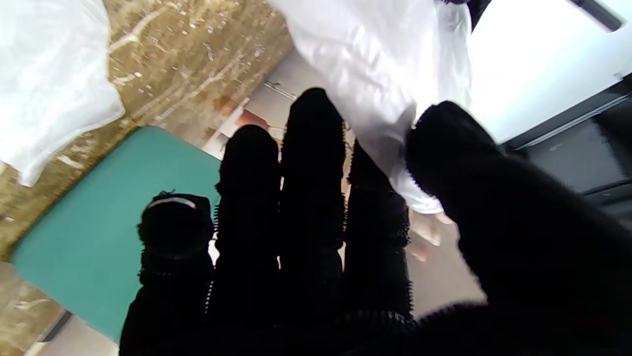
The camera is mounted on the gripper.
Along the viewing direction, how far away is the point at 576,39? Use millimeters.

1898 mm from the camera.

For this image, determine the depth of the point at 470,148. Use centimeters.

Maybe 7.1 cm.

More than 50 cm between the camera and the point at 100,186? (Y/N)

N

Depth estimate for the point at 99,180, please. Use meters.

About 0.312 m.

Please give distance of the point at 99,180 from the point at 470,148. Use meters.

0.374 m or so.

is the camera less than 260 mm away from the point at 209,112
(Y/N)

N

